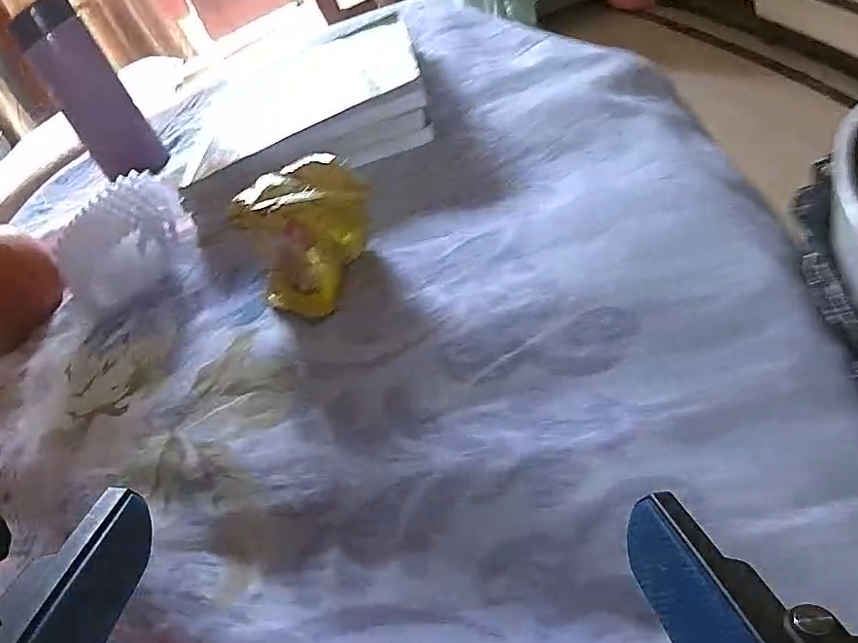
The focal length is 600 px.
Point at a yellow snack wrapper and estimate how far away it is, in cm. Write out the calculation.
Location: (304, 212)
Edge pixels: (264, 260), (366, 211)
Apparent size = √((366 - 264)² + (260 - 211)²) = 113 px
Real size ≈ 4.6 cm
Distance from the camera = focal length × real size / apparent size = 600 × 4.6 / 113 = 24.4 cm
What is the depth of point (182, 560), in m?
0.174
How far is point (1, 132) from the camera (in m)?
2.084
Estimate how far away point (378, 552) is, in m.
0.151
